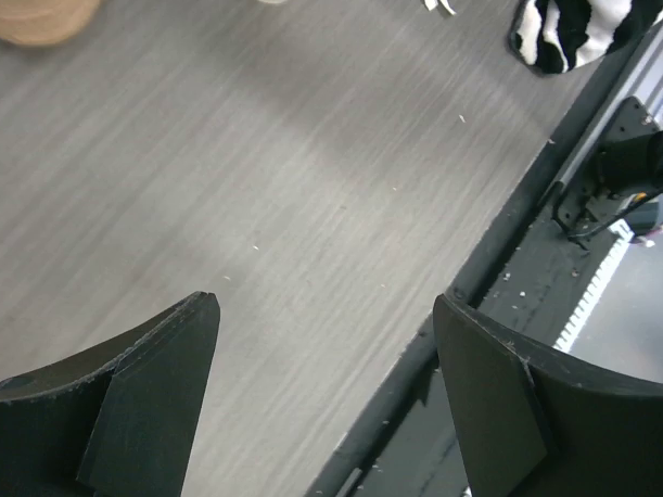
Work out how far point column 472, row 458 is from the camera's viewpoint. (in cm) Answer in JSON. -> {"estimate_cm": 10.9}
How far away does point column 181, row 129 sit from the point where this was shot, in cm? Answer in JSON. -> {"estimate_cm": 34.7}
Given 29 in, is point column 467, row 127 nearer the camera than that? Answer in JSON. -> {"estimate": true}
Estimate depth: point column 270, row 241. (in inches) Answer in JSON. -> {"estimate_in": 14.5}
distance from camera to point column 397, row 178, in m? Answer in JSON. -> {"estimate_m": 0.412}
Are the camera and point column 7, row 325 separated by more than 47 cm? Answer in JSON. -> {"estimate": false}
